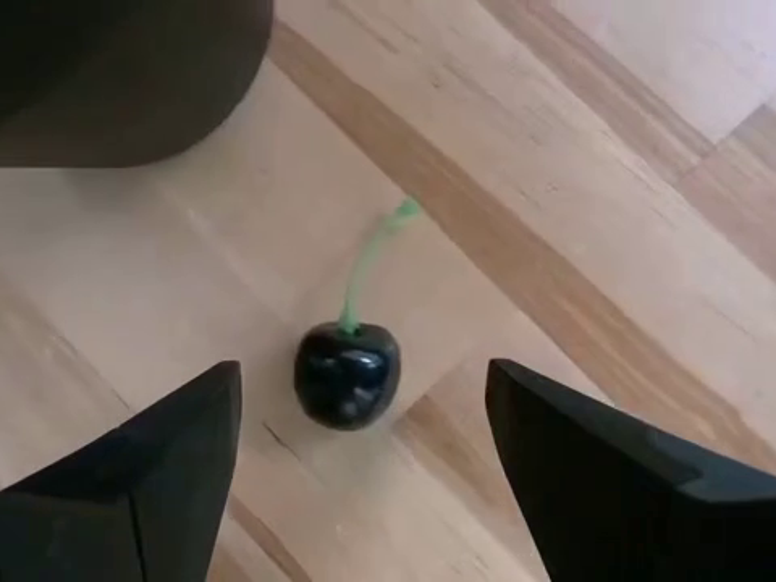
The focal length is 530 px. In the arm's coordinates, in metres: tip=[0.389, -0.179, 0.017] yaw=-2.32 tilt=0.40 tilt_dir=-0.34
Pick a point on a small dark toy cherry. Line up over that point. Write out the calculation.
Small dark toy cherry: pixel (346, 375)
Going straight down, the gripper lands at: (372, 378)
Offset right in the picture ≈ -0.005 m
Offset up in the picture ≈ 0.001 m
Picture right, in the arm's axes = (cos(yaw), sin(yaw)) = (cos(-2.32), sin(-2.32)) = (-0.681, -0.732)
Picture up, in the arm's axes = (-sin(yaw), cos(yaw)) = (0.732, -0.681)
Move = offset right × picture right + offset up × picture up = -0.005 × (-0.681, -0.732) + 0.001 × (0.732, -0.681) = (0.004, 0.003) m
Goal = tip + move = (0.389, -0.179) + (0.004, 0.003) = (0.393, -0.176) m
Length of the move = √(0.004² + 0.003²) = 0.005 m
Lined up already (within 0.02 m)? 0.005 < 0.02, so yes
